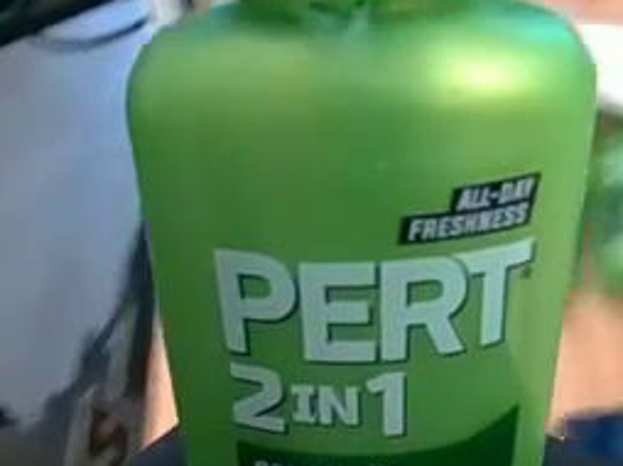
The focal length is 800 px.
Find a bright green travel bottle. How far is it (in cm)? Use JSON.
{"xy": [364, 104], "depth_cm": 5.7}
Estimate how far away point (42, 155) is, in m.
2.071
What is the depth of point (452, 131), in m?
0.058
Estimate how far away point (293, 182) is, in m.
0.060
